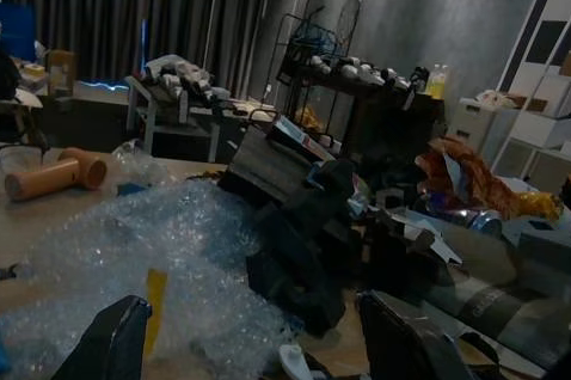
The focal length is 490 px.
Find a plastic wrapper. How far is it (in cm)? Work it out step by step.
Position in the image: (186, 230)
Edge pixels: (28, 259), (278, 309)
Size in the image = √((278 - 28)² + (309 - 259)²) = 255 px
Real size ≈ 17.2 cm
Depth = focal length · real size / size in the image = 490 · 17.2 / 255 = 33.1 cm
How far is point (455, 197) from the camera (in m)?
0.641
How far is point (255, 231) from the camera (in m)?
0.363
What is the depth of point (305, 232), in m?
0.369
